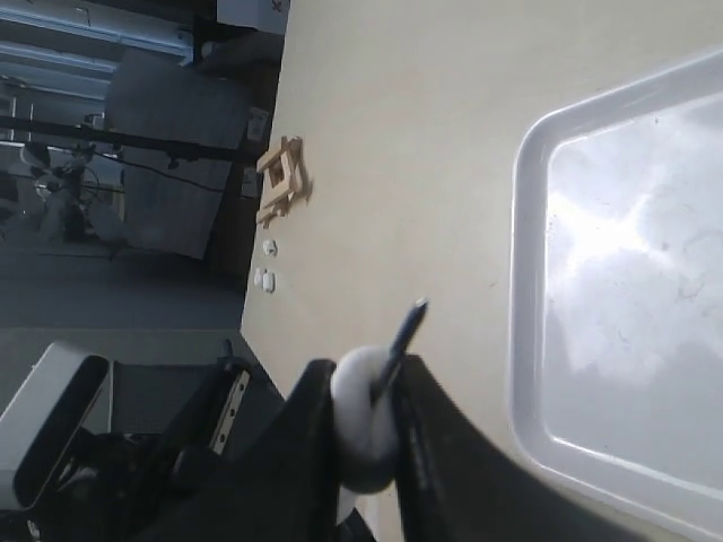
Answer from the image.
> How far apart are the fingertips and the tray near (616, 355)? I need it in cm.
About 19.0 centimeters from the tray near (616, 355).
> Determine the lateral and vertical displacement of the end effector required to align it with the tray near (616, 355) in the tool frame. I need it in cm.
Shift 12.1 centimeters right and 6.8 centimeters down.
